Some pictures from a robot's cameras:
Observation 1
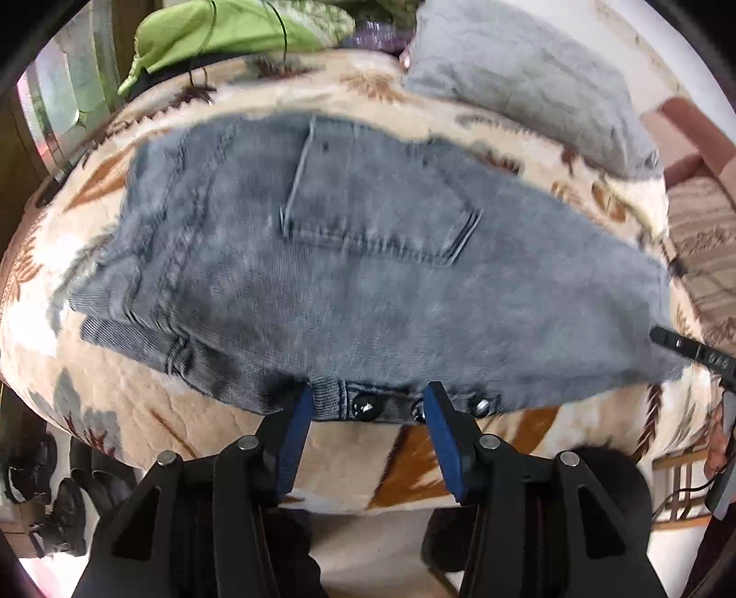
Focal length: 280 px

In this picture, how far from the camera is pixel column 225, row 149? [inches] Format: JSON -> {"estimate_in": 5.1}
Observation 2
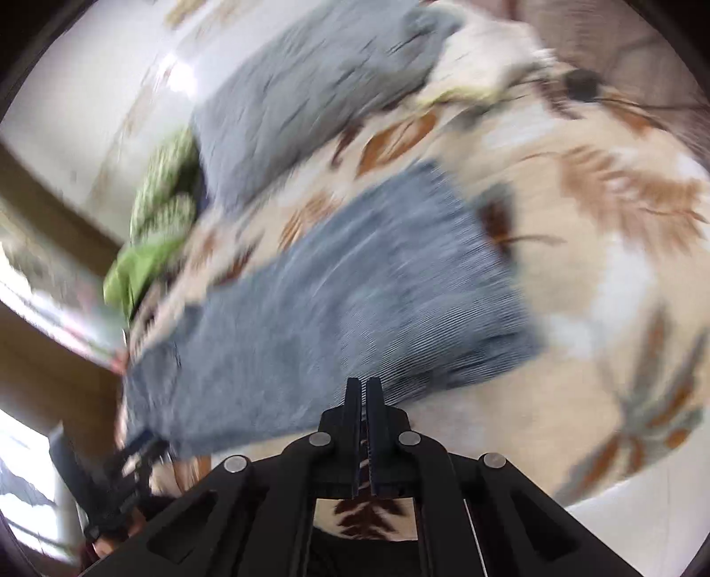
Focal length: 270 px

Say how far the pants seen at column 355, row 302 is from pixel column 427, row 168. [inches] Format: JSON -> {"estimate_in": 4.8}
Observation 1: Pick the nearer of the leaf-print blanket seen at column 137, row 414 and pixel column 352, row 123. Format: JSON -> {"estimate": "leaf-print blanket seen at column 137, row 414"}
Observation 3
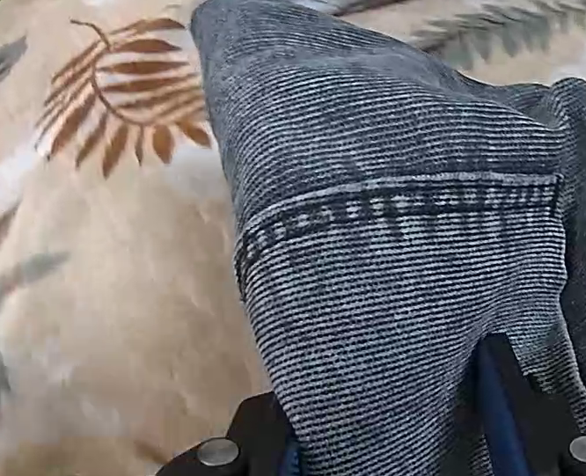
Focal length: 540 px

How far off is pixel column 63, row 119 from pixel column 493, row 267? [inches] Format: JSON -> {"estimate_in": 10.7}
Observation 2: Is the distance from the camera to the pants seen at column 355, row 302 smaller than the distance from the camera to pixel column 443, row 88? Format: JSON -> {"estimate": true}
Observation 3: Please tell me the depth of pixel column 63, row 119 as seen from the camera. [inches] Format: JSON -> {"estimate_in": 11.7}
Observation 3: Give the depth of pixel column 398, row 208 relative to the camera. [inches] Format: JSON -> {"estimate_in": 4.2}
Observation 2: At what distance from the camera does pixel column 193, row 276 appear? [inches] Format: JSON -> {"estimate_in": 21.2}
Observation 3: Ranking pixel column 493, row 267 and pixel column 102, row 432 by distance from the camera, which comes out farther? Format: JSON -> {"estimate": "pixel column 102, row 432"}
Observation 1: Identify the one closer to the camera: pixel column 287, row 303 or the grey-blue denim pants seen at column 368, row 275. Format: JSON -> {"estimate": "pixel column 287, row 303"}
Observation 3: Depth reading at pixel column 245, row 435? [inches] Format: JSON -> {"estimate_in": 3.4}
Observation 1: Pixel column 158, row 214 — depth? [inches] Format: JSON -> {"estimate_in": 4.7}
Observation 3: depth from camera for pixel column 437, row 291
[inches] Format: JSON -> {"estimate_in": 4.1}
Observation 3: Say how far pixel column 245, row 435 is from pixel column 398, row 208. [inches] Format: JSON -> {"estimate_in": 2.1}
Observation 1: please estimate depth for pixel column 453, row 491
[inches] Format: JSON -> {"estimate_in": 2.7}
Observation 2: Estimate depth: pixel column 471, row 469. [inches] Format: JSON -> {"estimate_in": 2.8}
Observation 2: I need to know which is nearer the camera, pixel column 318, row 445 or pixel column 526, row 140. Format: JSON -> {"estimate": "pixel column 318, row 445"}
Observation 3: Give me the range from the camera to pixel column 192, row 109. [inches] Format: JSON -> {"estimate_in": 11.7}
